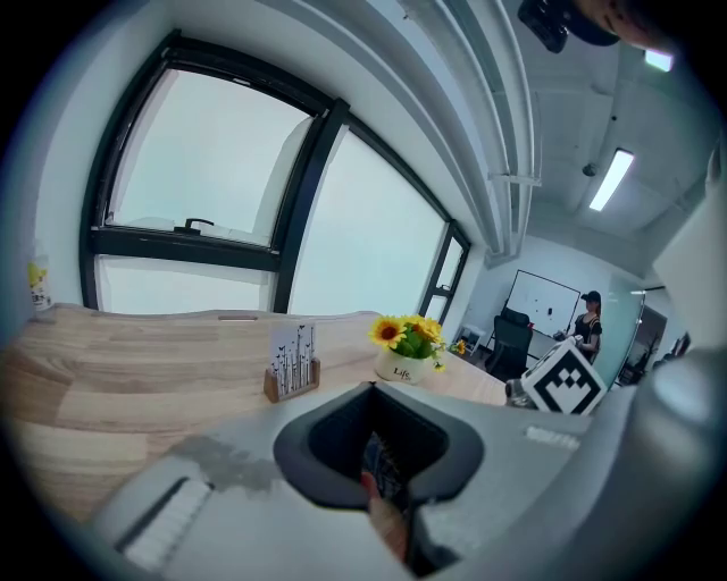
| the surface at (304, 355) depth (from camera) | 29.9 cm |
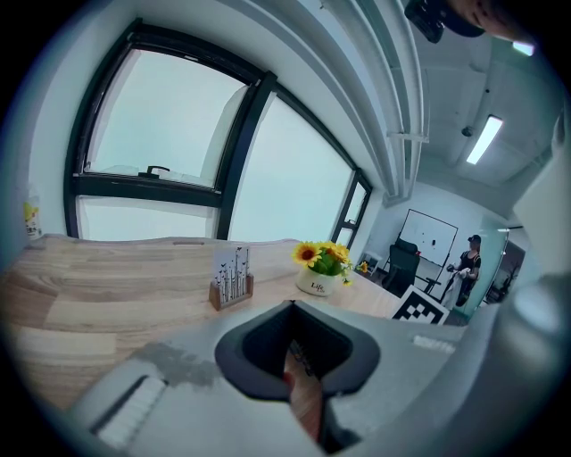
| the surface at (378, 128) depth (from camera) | 99.6 cm |
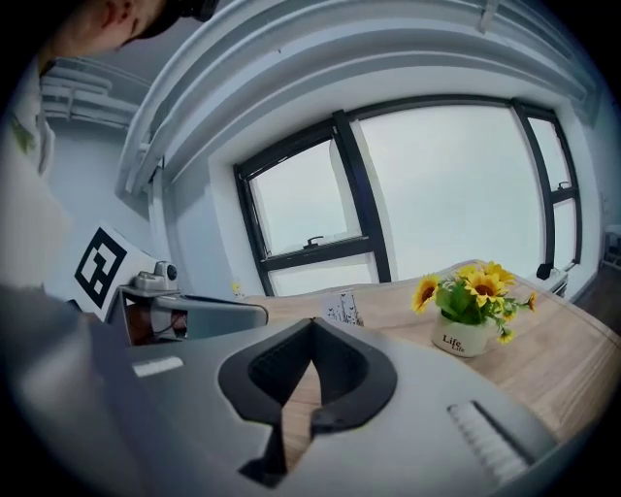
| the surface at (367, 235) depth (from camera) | 86.2 cm |
